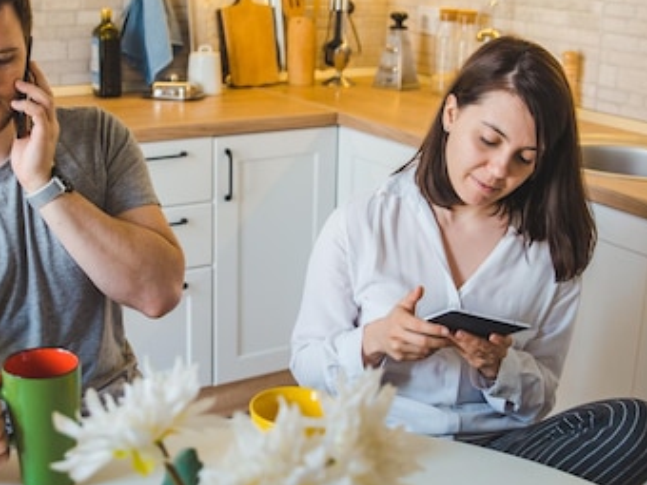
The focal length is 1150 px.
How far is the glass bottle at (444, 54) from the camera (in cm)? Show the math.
Opposite edges: (444, 7), (442, 92)
Real size ≈ 28.0 cm
Size in pixels = √((444 - 442)² + (92 - 7)²) = 85 px
Distance = focal length × real size / size in pixels = 1150 × 28.0 / 85 = 378.8 cm
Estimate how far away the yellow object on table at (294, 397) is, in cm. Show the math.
Opposite edges: (248, 413), (320, 399)
Real size ≈ 8.3 cm
Size in pixels = √((320 - 248)² + (413 - 399)²) = 73 px
Distance = focal length × real size / size in pixels = 1150 × 8.3 / 73 = 130.8 cm
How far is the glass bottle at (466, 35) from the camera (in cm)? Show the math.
Opposite edges: (465, 8), (457, 69)
Real size ≈ 19.8 cm
Size in pixels = √((465 - 457)² + (69 - 8)²) = 62 px
Distance = focal length × real size / size in pixels = 1150 × 19.8 / 62 = 367.3 cm
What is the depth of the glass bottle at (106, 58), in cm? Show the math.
Opposite edges: (105, 8), (107, 97)
Real size ≈ 27.5 cm
Size in pixels = √((107 - 105)² + (97 - 8)²) = 89 px
Distance = focal length × real size / size in pixels = 1150 × 27.5 / 89 = 355.3 cm
